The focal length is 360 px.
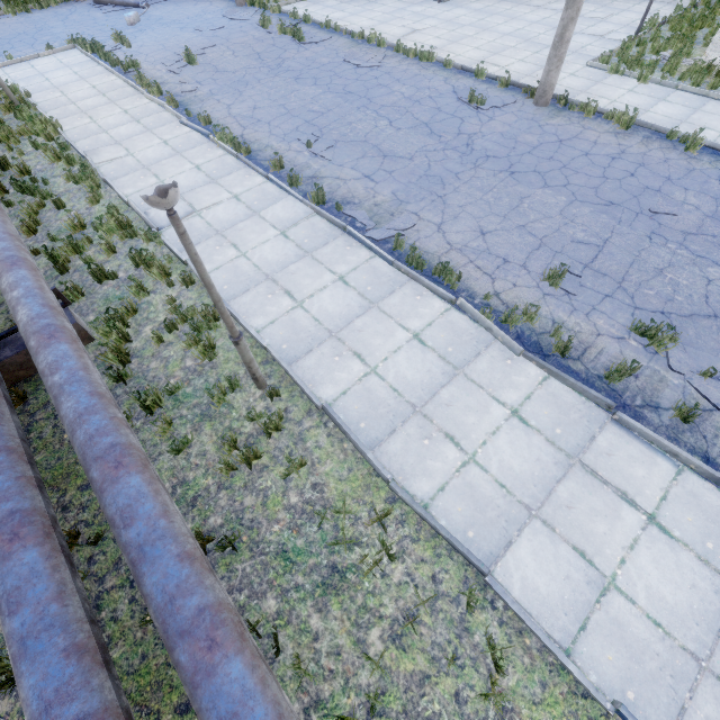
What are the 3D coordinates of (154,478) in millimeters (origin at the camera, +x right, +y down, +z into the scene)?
(-2237, 1293, 3922)

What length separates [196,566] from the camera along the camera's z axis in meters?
3.37

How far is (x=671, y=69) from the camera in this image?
1186cm

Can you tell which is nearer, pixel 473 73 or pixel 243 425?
pixel 243 425

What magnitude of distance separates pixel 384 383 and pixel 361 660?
344 cm

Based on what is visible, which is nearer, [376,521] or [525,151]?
[376,521]

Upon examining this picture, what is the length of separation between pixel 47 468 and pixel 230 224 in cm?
577

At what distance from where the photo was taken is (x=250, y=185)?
9117 millimetres

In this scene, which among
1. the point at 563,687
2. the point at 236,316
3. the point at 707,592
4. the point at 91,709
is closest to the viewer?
the point at 91,709

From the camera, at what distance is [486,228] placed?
7805 mm

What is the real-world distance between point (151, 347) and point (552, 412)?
669 cm

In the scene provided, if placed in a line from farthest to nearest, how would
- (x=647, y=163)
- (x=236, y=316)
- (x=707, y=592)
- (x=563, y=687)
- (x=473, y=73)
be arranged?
(x=473, y=73)
(x=647, y=163)
(x=236, y=316)
(x=707, y=592)
(x=563, y=687)

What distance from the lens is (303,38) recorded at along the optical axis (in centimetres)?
1502

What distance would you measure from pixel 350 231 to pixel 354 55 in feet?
35.8

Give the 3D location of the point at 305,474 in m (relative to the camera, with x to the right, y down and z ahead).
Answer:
(-0.76, 1.58, 4.98)

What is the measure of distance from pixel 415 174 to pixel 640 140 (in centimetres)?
625

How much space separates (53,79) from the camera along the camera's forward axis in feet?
45.1

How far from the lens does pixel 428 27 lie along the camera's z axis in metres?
15.5

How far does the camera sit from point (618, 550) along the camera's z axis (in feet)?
14.2

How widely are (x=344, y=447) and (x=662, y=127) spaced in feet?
39.9

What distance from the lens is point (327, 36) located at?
592 inches

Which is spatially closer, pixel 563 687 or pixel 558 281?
pixel 563 687

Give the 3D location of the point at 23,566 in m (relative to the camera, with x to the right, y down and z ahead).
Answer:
(-3.11, 1.91, 3.32)
